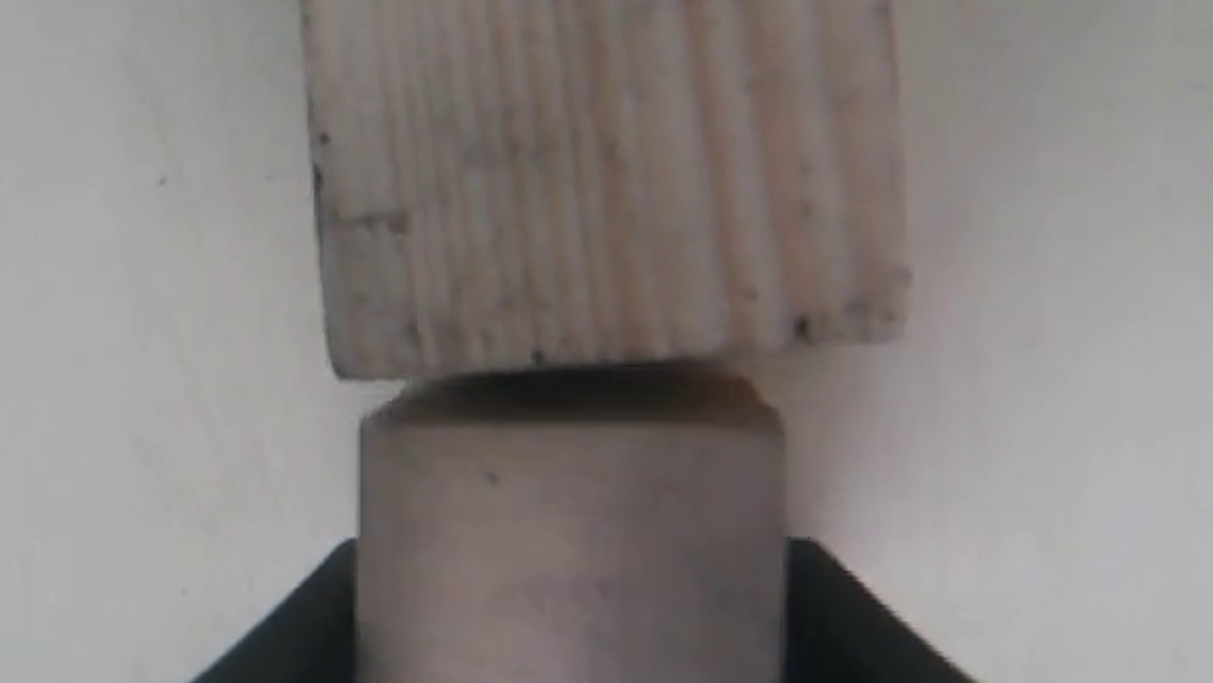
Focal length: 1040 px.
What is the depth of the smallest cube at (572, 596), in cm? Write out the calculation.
Real size: about 3.7 cm
Opposite edges: (358, 591), (784, 602)
Size in the image = sqrt((784 - 358)^2 + (602 - 591)^2) = 426 px
Distance = focal length * real size / size in the image = 1040 * 3.7 / 426 = 9.0 cm
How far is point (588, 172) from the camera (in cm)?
8.3
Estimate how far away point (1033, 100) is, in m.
0.13
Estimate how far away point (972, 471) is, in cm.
12.8
